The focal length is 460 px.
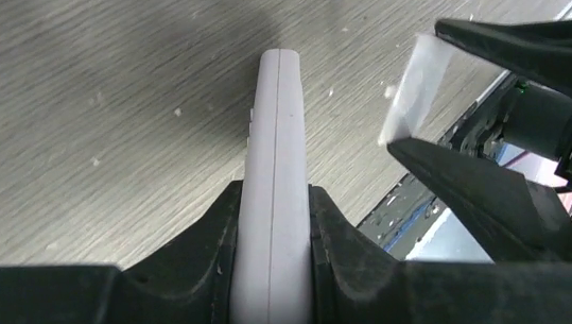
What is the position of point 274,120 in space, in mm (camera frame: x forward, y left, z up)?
(135, 3, 12)

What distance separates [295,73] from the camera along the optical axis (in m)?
0.167

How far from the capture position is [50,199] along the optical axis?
149 millimetres

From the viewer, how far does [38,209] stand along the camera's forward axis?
14.8 cm

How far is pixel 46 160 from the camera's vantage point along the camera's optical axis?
0.143 meters

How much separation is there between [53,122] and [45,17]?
0.032m

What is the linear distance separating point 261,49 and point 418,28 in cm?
13.3

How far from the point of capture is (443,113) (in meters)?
0.363

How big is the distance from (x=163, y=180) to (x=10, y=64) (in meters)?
0.073

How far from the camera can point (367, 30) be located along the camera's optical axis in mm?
240

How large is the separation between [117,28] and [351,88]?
14.4 centimetres

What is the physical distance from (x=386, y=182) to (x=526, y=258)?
18.1cm

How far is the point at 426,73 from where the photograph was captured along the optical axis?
0.604ft

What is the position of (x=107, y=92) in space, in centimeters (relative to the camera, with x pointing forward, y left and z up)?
(14.7, 5.8, 2.3)

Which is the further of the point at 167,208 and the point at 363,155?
the point at 363,155

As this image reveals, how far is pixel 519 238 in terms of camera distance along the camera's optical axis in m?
0.163

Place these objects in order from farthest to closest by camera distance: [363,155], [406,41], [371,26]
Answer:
[363,155]
[406,41]
[371,26]

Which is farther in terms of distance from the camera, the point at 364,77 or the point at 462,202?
the point at 364,77

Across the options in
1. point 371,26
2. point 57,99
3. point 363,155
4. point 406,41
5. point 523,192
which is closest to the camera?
point 57,99

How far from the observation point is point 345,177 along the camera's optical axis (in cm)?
29.2

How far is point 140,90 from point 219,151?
50mm

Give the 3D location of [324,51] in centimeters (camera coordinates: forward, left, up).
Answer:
(22.1, -1.9, 5.4)
